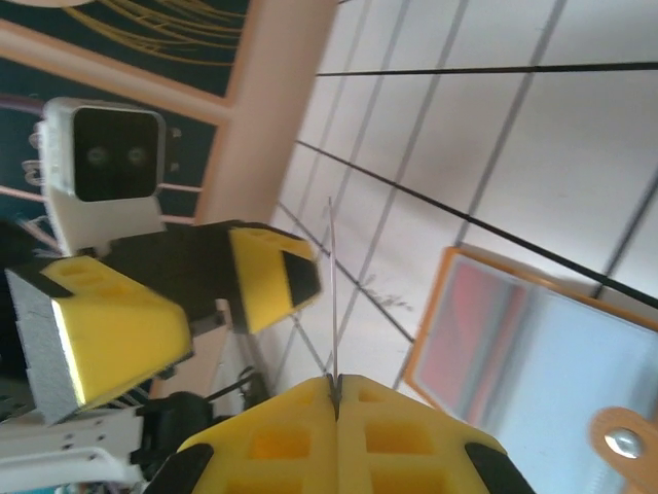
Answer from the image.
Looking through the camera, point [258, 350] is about 23.9in away.
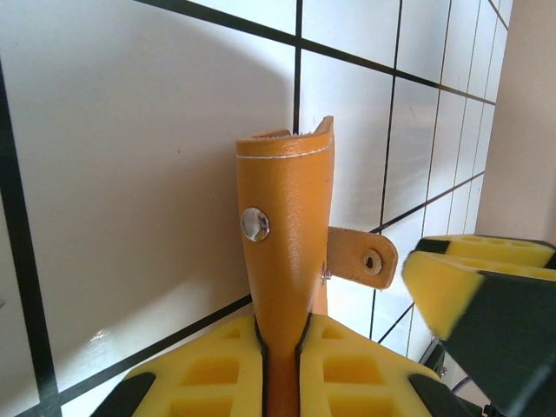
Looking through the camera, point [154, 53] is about 3.6in away.
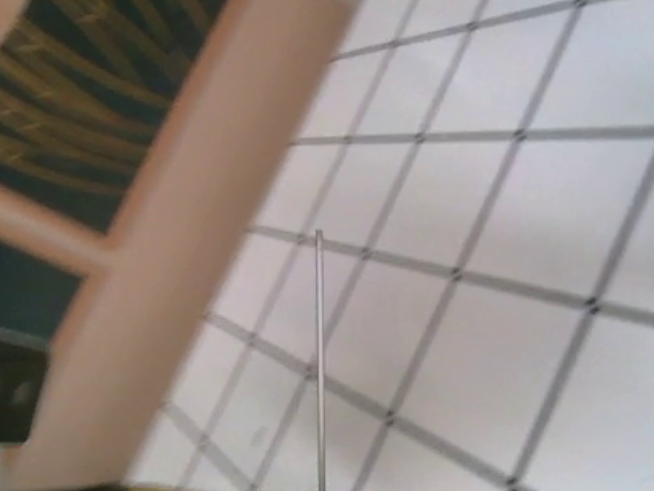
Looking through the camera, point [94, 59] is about 24.8in away.
